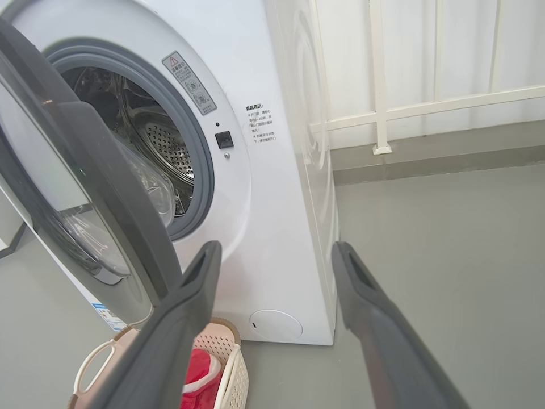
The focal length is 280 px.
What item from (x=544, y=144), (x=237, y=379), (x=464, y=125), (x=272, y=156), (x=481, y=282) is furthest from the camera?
(x=464, y=125)

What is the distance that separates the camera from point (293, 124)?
13.35 inches

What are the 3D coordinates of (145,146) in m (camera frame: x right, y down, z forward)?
(-0.338, -0.153, 0.732)

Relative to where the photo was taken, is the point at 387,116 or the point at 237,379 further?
the point at 387,116

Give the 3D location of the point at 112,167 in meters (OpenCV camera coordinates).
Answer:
(-0.120, -0.027, 0.205)

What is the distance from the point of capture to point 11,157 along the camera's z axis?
0.42 meters

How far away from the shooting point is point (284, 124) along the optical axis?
1.079ft

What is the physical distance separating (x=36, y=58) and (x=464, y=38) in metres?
1.17

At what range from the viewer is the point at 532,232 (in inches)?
27.91

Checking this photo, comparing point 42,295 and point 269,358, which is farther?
point 42,295

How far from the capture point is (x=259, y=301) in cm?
50.2

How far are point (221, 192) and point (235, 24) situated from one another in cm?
22.2

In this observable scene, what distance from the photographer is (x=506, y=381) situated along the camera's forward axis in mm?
434

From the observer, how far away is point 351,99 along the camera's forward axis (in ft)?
3.48

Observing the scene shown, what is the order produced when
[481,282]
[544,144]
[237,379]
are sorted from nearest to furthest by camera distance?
[237,379]
[481,282]
[544,144]

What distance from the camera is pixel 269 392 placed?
1.671ft

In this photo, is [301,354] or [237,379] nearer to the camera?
[237,379]

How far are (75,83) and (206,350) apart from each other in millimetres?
534

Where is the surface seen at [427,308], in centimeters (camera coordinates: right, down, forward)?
(33.0, 22.1, 58.9)

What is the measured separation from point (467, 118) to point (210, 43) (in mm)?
1174

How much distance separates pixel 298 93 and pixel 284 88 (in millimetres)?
65

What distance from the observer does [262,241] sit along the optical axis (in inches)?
16.82

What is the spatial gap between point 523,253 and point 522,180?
415mm
